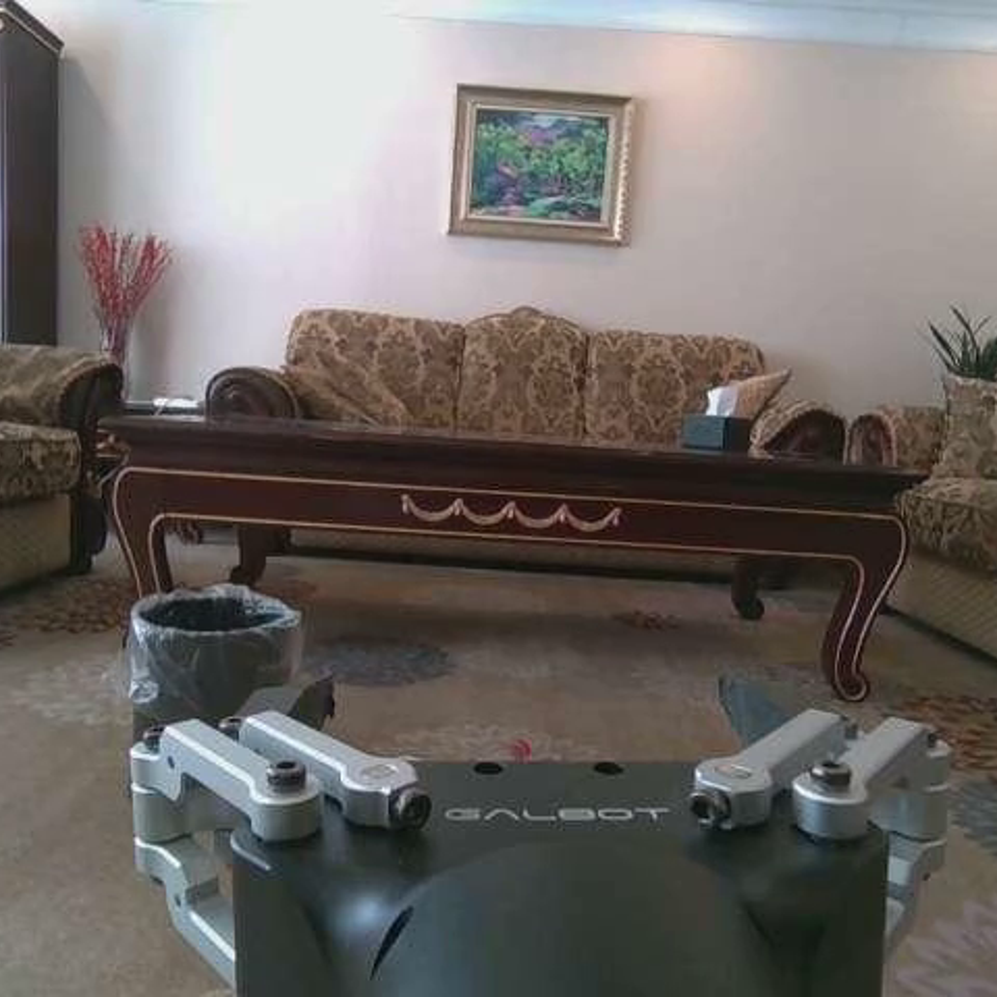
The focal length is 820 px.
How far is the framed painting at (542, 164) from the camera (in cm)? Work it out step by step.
Physical span ≈ 76.8 cm
Endpoints: (455, 159), (627, 170)
Span in the image = sqrt((627 - 455)^2 + (170 - 159)^2) = 172 px
Depth = focal length * physical span / span in the image = 820 * 76.8 / 172 = 366.1 cm
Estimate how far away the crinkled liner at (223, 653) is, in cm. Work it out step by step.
Physical span ≈ 22.9 cm
Endpoints: (127, 653), (302, 653)
Span in the image = 302 - 127 = 175 px
Depth = focal length * physical span / span in the image = 820 * 22.9 / 175 = 107.3 cm
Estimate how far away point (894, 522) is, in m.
1.69
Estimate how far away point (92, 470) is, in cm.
239.7
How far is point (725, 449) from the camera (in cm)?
196.1
